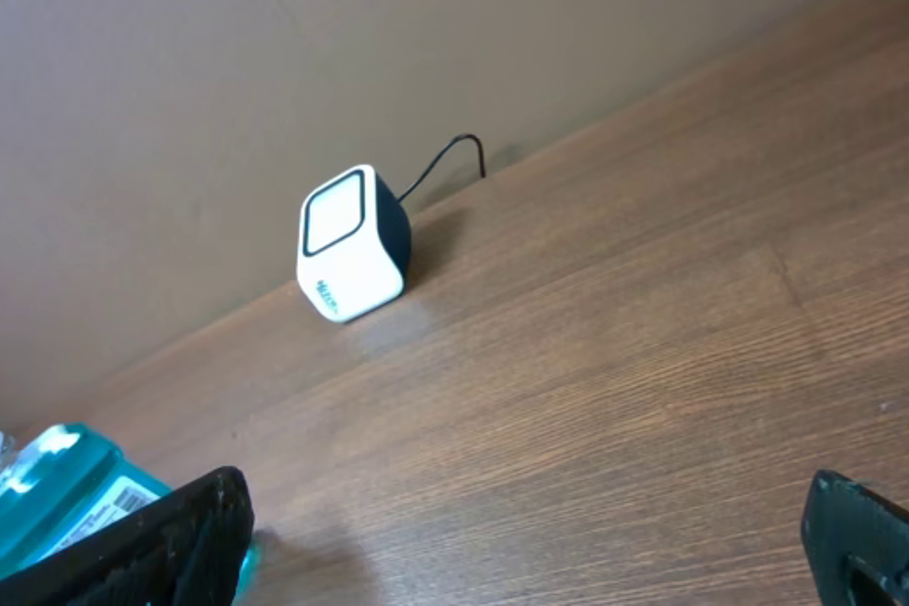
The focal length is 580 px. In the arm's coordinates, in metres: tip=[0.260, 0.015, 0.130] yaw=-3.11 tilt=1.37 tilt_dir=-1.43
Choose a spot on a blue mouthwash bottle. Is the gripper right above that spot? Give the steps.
Blue mouthwash bottle: pixel (55, 489)
Spot straight below the gripper: below the picture
Error right in the picture ≈ -0.289 m
Error up in the picture ≈ 0.107 m
Picture right, in the arm's axes = (cos(yaw), sin(yaw)) = (cos(-3.11), sin(-3.11)) = (-1.000, -0.032)
Picture up, in the arm's axes = (-sin(yaw), cos(yaw)) = (0.032, -1.000)
Move = error right × picture right + error up × picture up = -0.289 × (-1.000, -0.032) + 0.107 × (0.032, -1.000) = (0.292, -0.098) m
Goal = tip + move = (0.260, 0.015) + (0.292, -0.098) = (0.552, -0.083) m
Distance to move = √(0.292² + (-0.098)²) = 0.308 m
Lined up (within 0.02 m)? 0.308 ≥ 0.02, so no
